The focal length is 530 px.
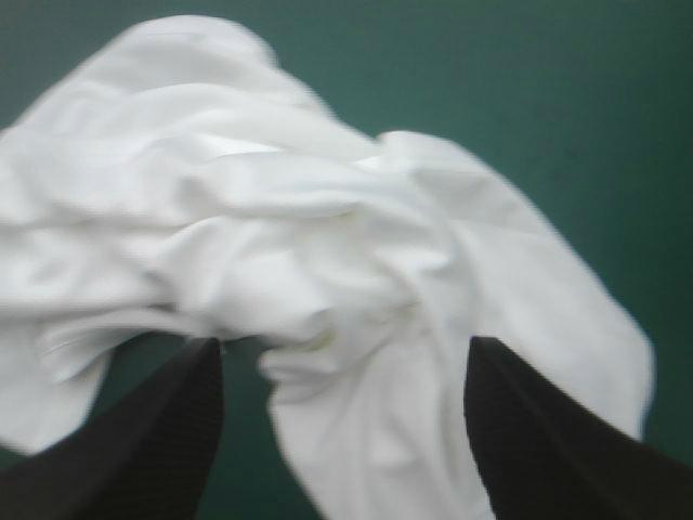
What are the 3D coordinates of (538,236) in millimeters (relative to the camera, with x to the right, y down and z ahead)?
(114, 2, 311)

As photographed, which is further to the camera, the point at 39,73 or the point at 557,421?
the point at 39,73

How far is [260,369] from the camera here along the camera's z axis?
29.6cm

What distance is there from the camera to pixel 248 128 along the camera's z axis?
0.313 metres

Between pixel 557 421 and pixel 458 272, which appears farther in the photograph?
pixel 458 272

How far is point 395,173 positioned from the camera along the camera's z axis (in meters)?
0.306

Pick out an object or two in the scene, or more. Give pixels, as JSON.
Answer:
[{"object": "wrinkled T-shirt", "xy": [326, 217]}]

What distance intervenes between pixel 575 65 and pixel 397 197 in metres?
0.149

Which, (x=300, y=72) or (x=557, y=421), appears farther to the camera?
(x=300, y=72)

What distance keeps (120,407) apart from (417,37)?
0.997ft

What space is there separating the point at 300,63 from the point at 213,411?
0.261 meters

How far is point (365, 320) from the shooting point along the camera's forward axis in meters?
0.285

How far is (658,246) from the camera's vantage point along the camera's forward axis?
0.313m

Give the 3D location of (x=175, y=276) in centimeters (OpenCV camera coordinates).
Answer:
(-8.7, 2.3, 28.1)

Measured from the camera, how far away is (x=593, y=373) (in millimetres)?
294

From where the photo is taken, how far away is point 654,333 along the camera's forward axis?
303 millimetres

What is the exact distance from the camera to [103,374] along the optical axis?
0.978ft

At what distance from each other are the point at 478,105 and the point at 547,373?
0.161 metres
